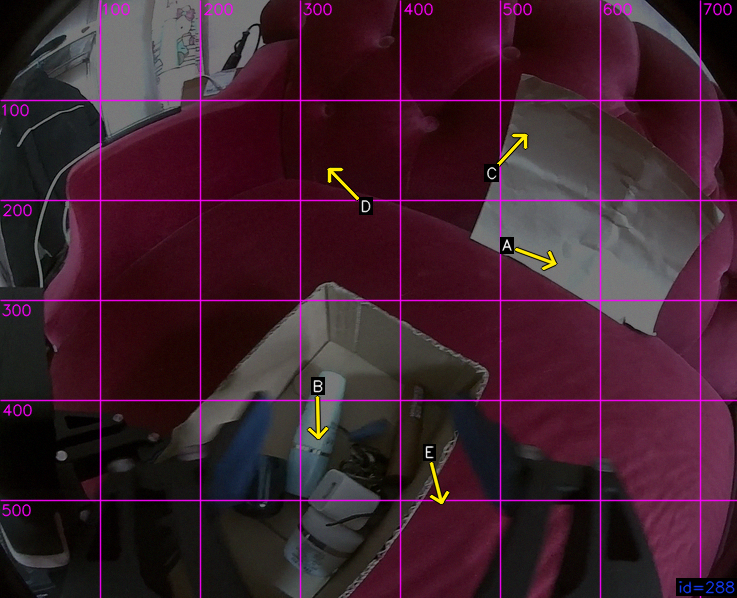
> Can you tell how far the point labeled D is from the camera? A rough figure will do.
Approximately 45 centimeters.
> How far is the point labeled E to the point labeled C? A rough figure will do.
Approximately 38 centimeters.
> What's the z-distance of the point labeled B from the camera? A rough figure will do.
Approximately 17 centimeters.
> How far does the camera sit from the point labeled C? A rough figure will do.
Approximately 24 centimeters.
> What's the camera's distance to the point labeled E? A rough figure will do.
Approximately 16 centimeters.
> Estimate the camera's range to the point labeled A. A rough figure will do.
Approximately 30 centimeters.
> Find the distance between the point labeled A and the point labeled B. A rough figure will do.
Approximately 34 centimeters.
